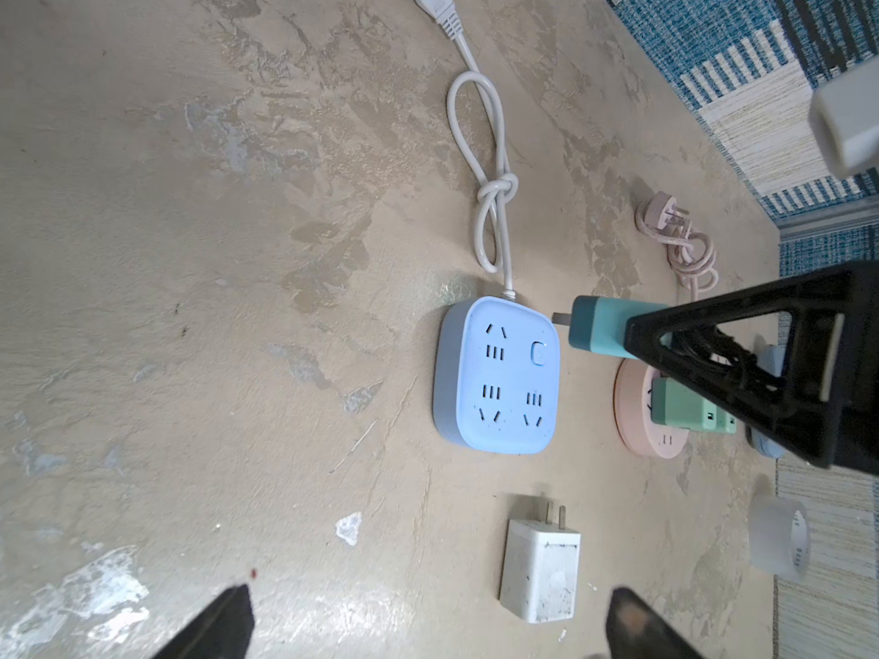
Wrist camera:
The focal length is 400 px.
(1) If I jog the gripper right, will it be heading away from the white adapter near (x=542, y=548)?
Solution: Nope.
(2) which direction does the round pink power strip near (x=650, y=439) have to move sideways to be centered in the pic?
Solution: left
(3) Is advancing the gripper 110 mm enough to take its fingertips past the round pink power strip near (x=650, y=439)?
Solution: Nope.
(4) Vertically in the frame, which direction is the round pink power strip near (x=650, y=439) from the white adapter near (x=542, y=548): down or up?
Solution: up
